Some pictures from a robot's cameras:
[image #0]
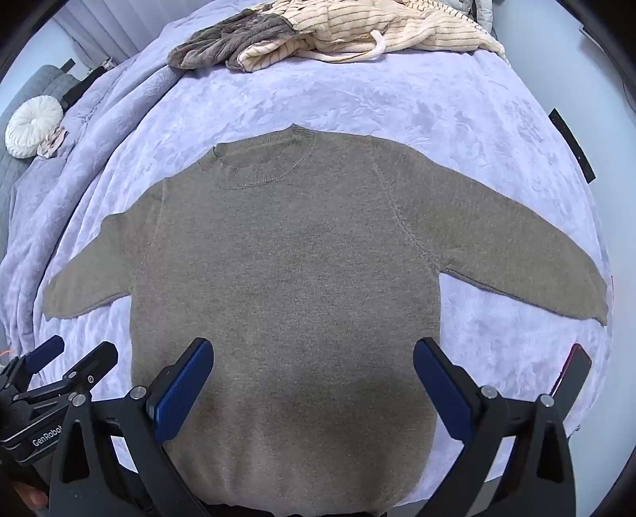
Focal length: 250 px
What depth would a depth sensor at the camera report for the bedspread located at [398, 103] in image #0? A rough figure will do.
I'd say 12 in.
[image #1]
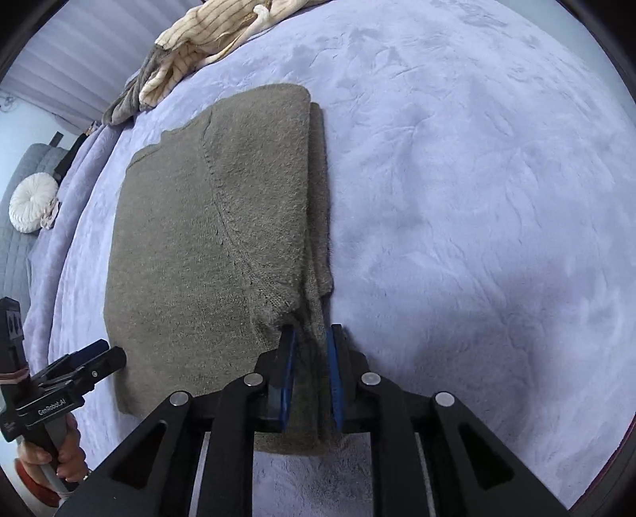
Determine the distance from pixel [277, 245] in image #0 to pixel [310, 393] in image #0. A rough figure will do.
They're about 7 in apart.
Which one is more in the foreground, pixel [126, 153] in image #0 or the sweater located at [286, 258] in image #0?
The sweater located at [286, 258] in image #0 is nearer.
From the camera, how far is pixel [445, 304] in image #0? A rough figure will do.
That's 9 in.
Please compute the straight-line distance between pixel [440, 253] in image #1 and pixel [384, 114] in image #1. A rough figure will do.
Just about 4 in.
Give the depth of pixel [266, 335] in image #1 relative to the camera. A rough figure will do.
5 in or so.
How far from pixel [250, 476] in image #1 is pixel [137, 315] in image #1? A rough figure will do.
~6 in
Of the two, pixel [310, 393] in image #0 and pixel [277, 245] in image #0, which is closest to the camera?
It's pixel [310, 393] in image #0.
